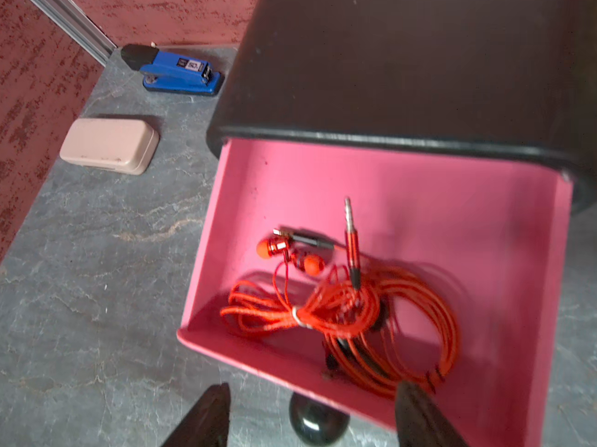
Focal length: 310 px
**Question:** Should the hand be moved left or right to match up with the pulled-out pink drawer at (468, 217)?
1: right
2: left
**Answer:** 1

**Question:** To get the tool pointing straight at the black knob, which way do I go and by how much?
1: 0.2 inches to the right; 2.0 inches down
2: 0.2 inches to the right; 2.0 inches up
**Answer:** 1

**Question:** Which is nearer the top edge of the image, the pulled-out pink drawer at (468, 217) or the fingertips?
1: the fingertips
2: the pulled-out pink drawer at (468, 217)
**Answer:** 2

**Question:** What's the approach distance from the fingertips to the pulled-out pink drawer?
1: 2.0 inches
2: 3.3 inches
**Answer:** 2

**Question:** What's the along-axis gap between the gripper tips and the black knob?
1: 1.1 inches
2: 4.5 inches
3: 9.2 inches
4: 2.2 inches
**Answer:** 1

